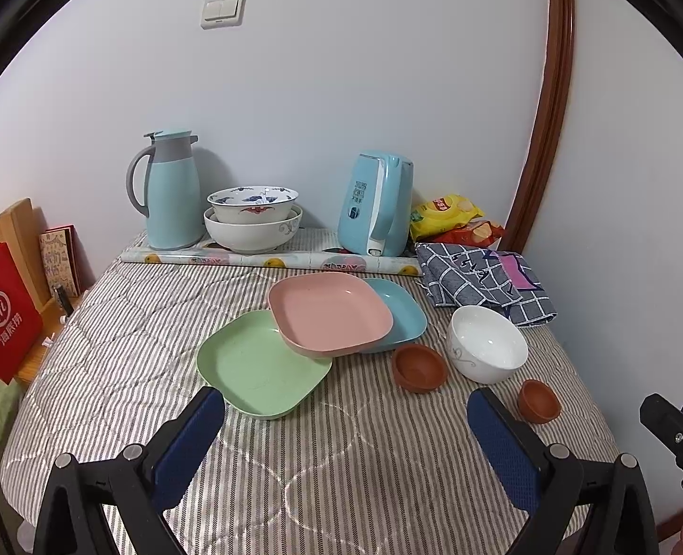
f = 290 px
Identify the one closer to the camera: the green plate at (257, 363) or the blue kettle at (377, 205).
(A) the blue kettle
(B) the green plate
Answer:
(B) the green plate
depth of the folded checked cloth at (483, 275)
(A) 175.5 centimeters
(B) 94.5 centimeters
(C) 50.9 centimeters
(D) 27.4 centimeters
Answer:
(C) 50.9 centimeters
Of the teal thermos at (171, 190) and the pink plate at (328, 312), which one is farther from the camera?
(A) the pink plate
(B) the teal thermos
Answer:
(B) the teal thermos
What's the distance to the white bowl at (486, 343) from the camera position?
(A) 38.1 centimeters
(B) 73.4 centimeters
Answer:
(A) 38.1 centimeters
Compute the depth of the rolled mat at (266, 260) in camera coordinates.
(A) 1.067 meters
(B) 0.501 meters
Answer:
(B) 0.501 meters
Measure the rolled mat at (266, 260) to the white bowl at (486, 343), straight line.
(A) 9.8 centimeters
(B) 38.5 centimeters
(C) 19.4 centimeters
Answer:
(B) 38.5 centimeters
